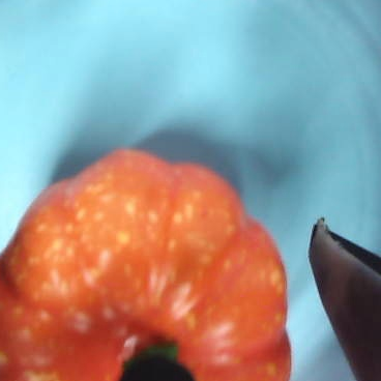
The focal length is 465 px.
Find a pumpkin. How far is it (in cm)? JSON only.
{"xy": [136, 272], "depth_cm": 10.2}
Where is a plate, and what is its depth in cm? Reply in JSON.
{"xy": [119, 24], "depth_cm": 15.7}
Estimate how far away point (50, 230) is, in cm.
10.8
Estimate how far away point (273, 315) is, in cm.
10.7
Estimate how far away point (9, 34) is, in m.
0.157
